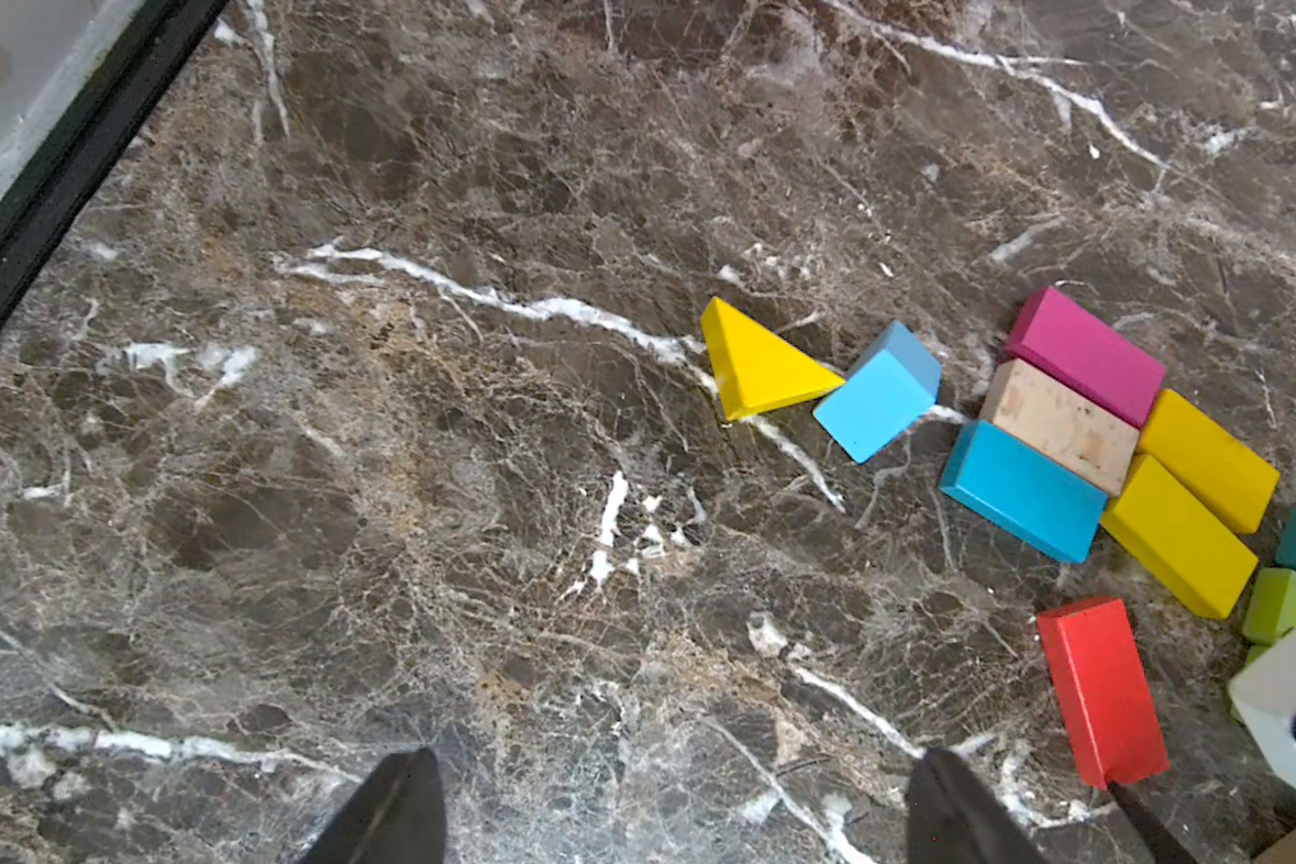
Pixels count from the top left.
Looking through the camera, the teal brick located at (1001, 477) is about 0.29m away.
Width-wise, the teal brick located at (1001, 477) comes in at 0.03m.
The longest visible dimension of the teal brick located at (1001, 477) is 0.06m.
